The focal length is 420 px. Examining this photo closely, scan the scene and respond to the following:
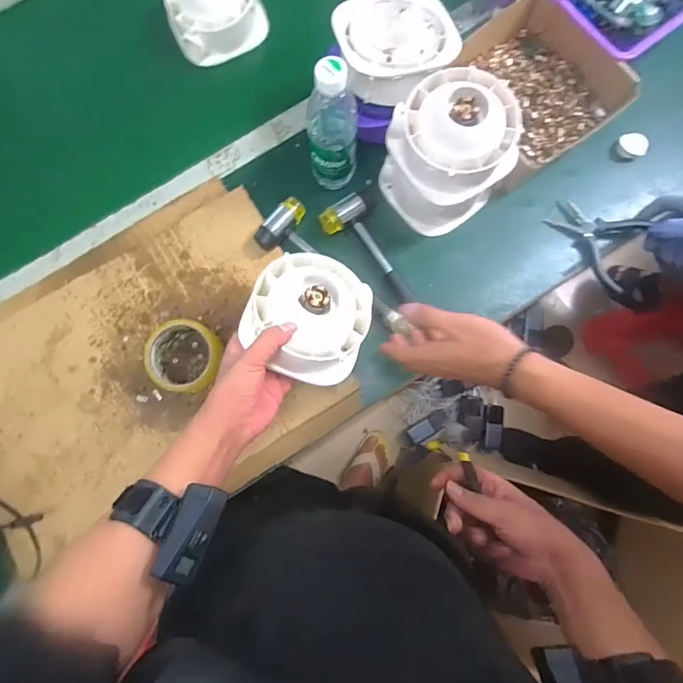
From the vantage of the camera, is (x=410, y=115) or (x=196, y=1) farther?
(x=196, y=1)

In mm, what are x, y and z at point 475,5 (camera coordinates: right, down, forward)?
(200, -504, 636)

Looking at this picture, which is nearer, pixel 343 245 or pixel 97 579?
pixel 97 579

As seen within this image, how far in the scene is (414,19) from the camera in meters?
0.520

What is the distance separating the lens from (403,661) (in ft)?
1.137

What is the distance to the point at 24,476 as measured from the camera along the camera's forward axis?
21.00 inches

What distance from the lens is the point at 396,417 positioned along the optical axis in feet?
4.241

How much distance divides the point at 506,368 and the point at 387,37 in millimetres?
426

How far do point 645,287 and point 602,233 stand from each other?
27.80 inches

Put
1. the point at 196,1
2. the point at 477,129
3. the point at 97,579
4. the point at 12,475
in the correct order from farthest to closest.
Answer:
the point at 196,1 > the point at 12,475 > the point at 477,129 > the point at 97,579

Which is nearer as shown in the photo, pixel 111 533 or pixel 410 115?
pixel 111 533

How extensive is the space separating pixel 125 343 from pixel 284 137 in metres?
0.377

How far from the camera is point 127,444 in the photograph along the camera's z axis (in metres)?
0.546

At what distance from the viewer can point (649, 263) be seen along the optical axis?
1.192 m

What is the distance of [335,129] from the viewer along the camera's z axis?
52.1 cm

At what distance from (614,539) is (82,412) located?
117.6cm

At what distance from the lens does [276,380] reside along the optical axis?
459 millimetres

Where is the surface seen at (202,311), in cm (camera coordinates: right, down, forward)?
(-19.4, -4.1, 57.3)

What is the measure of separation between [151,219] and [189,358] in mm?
209

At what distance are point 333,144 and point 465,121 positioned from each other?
0.161 metres

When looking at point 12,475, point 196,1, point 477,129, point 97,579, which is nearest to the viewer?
point 97,579

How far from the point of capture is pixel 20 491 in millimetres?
529

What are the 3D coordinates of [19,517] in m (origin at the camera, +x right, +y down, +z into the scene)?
(-0.389, 0.212, 0.488)
